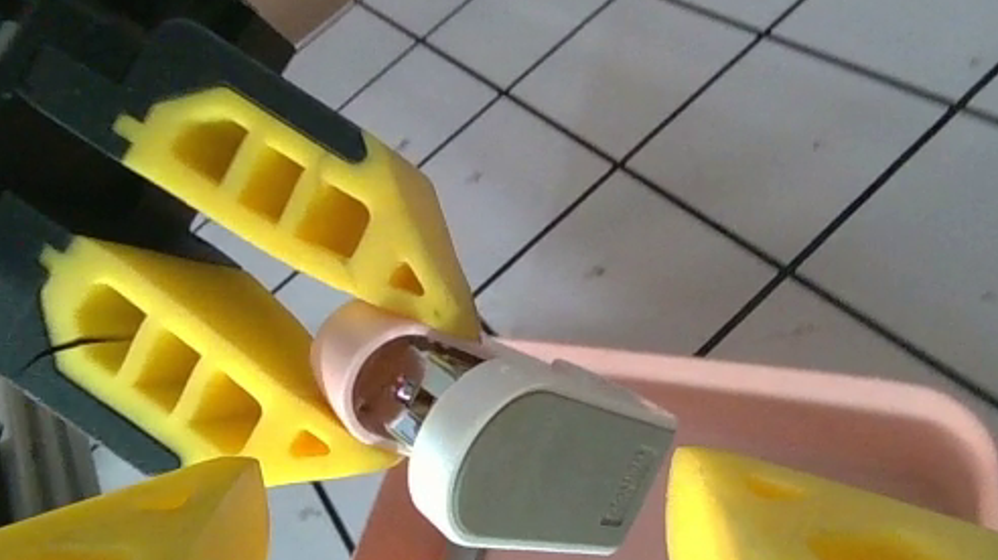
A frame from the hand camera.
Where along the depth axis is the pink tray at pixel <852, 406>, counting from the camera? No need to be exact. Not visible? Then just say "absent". about 24 centimetres
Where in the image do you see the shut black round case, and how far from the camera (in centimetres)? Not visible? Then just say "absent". absent
